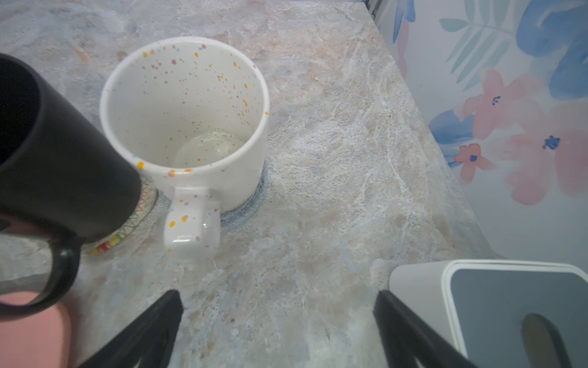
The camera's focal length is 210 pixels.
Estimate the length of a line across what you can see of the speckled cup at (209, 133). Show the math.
Real span ≈ 7.6 cm
Edge pixels: (140, 171), (270, 102)
Span in the image = √((270 − 140)² + (171 − 102)²) = 147 px
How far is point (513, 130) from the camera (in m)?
0.232
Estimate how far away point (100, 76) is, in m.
0.241
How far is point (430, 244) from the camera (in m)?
0.210
